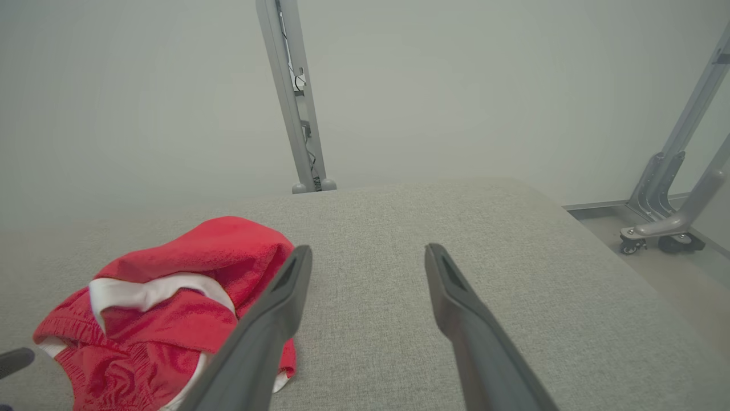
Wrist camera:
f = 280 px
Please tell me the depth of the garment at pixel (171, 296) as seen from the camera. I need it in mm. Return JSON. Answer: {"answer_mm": 187}
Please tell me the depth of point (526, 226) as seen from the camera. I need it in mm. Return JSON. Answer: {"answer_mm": 339}
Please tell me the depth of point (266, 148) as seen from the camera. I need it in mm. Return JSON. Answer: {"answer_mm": 674}
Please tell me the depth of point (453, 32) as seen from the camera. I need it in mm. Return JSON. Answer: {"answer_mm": 565}
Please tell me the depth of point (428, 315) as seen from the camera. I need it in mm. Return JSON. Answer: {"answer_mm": 240}
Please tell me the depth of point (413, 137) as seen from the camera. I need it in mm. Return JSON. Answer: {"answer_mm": 692}
